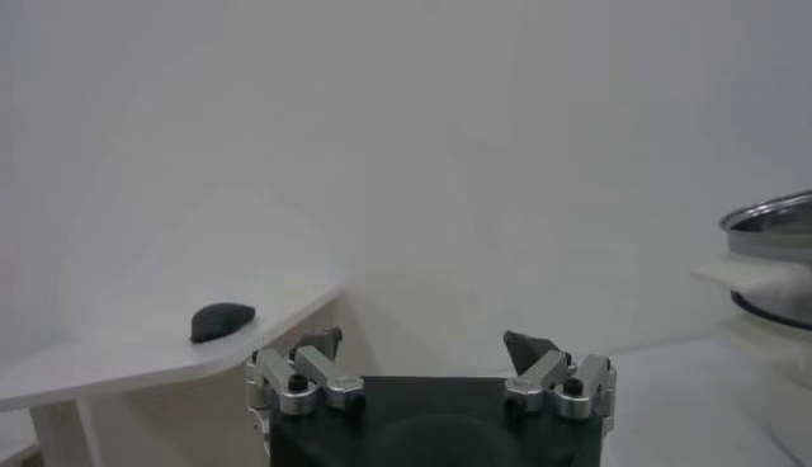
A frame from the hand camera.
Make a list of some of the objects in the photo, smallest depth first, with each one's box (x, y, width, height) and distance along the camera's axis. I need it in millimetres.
- metal pot: [694, 192, 118, 138]; 321 mm
- black computer mouse: [190, 303, 65, 41]; 553 mm

